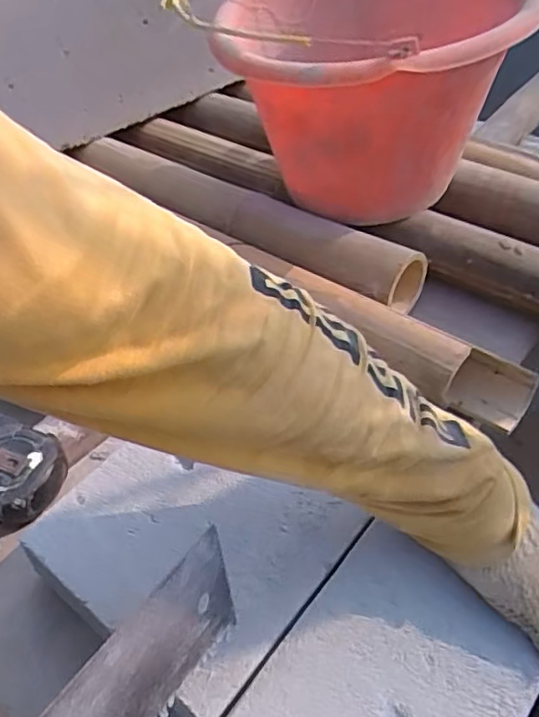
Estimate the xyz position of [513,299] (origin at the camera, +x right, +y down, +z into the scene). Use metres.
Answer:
(0.236, -0.057, 0.621)

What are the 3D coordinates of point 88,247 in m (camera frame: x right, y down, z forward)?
(-0.063, -0.038, 0.210)

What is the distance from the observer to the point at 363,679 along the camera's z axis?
35.5cm

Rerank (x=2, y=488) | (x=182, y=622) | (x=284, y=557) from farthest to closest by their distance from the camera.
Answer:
1. (x=2, y=488)
2. (x=284, y=557)
3. (x=182, y=622)

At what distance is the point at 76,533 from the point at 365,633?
199 millimetres

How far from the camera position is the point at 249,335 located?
26.3 centimetres

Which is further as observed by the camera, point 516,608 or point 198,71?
point 198,71

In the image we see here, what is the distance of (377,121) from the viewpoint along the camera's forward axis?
0.559 m

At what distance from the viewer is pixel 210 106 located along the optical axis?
899 mm

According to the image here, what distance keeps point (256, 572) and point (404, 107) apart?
399mm

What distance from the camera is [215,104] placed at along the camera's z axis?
0.897m

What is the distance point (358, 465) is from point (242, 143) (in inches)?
24.65

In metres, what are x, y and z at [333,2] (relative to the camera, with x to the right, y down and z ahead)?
(0.063, -0.360, 0.634)

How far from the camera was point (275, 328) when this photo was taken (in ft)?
0.881

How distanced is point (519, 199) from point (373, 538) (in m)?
0.444

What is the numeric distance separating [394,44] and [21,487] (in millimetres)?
460

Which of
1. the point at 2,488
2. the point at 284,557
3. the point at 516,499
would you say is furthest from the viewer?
the point at 2,488

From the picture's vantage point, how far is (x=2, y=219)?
7.44 inches

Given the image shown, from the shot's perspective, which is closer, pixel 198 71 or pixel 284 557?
pixel 284 557

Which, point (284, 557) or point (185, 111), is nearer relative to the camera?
point (284, 557)

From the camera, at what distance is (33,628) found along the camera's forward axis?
1.464 feet

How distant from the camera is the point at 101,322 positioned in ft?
0.742

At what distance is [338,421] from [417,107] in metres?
0.354
